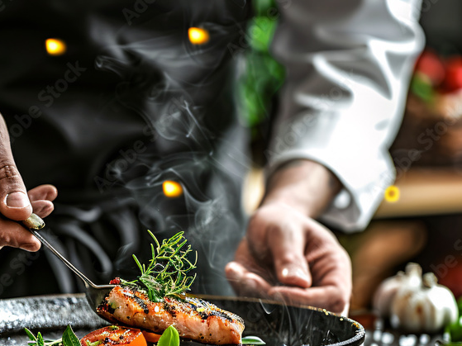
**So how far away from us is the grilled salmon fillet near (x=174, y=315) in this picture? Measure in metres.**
0.864 m

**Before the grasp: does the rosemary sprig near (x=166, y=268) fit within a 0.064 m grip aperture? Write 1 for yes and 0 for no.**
1

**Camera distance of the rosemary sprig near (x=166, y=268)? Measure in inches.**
35.0 in

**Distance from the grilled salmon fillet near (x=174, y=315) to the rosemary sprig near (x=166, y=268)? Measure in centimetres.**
4.0 cm

